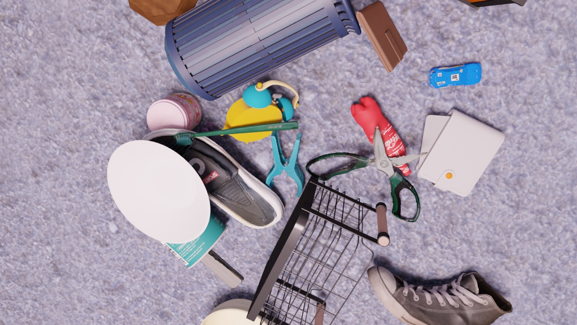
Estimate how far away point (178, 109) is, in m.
0.638
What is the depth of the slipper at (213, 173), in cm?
66.6
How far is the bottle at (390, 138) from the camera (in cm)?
64.6
